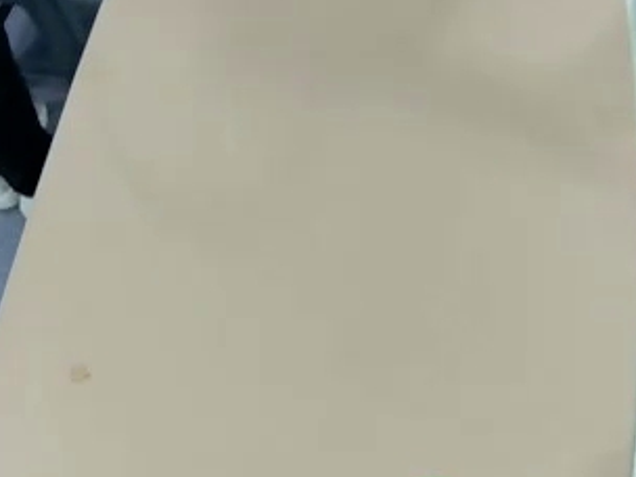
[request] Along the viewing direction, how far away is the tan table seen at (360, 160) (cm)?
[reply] Approx. 73.2 cm.
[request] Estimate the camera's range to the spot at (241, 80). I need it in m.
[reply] Approx. 0.777 m.
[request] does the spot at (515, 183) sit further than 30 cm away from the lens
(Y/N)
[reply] Y.
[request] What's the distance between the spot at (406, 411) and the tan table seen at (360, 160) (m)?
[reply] Approx. 0.244 m.
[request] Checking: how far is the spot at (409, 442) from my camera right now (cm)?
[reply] Approx. 62.3 cm.
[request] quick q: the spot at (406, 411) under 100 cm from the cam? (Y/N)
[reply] Y.
